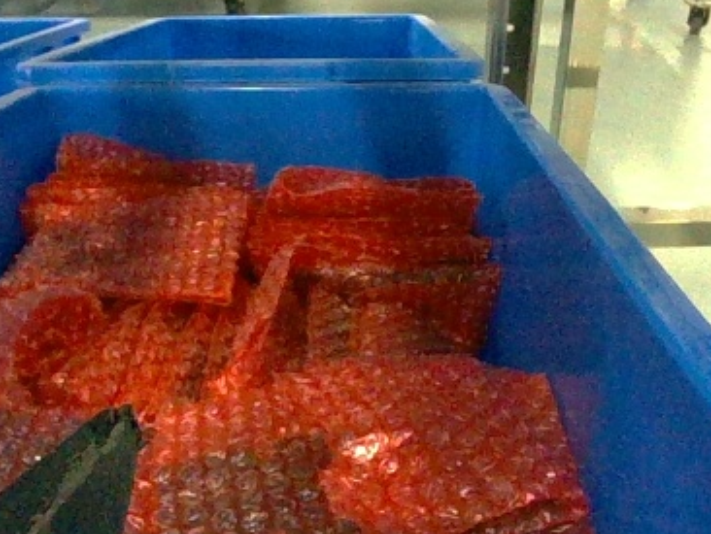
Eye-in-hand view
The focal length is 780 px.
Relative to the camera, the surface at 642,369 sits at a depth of 0.229 meters.
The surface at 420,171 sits 0.575 meters from the camera.
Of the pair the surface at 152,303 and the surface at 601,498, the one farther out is the surface at 152,303.
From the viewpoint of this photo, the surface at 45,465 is 0.086 meters away.
